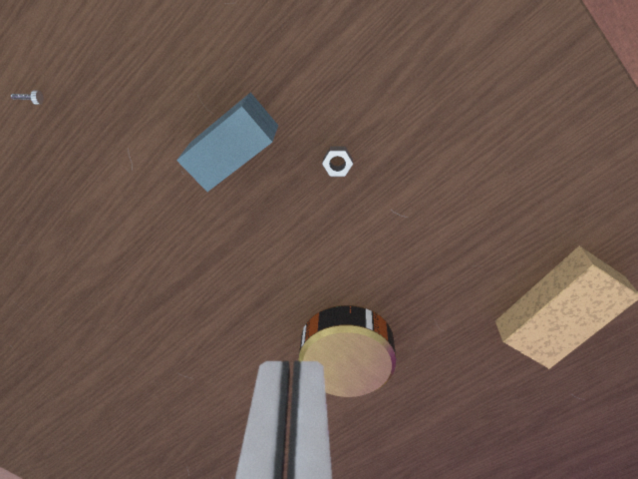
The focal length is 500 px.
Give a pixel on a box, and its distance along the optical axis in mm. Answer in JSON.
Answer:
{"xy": [565, 307], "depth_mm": 401}

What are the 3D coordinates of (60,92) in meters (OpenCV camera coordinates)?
(-0.185, -0.105, 0.360)

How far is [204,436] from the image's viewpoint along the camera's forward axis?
0.55 metres

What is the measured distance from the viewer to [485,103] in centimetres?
34.9

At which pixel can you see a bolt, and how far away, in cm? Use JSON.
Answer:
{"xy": [34, 97], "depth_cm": 35.3}

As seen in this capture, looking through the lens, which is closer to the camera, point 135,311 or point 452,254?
point 452,254

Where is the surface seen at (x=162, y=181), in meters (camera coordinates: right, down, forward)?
(-0.121, -0.045, 0.392)

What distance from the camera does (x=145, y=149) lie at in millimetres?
379

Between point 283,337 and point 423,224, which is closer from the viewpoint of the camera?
point 423,224

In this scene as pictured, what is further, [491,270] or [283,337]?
[283,337]

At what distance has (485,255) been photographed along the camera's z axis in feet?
1.35

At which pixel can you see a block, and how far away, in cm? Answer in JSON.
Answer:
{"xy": [228, 143], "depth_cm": 33.7}

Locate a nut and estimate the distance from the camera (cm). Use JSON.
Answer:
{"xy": [337, 169], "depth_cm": 37.3}

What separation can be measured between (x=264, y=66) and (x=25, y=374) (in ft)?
1.33

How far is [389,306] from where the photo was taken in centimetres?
44.5

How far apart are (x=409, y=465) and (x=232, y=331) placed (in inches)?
10.23

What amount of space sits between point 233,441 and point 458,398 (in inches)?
9.68

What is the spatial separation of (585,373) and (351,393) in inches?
8.78

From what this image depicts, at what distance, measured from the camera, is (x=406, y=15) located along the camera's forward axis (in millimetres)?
322

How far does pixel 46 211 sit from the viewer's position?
0.41 meters

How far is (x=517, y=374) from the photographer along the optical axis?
479 millimetres

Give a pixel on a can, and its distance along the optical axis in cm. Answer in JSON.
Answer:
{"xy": [350, 349], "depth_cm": 42.7}
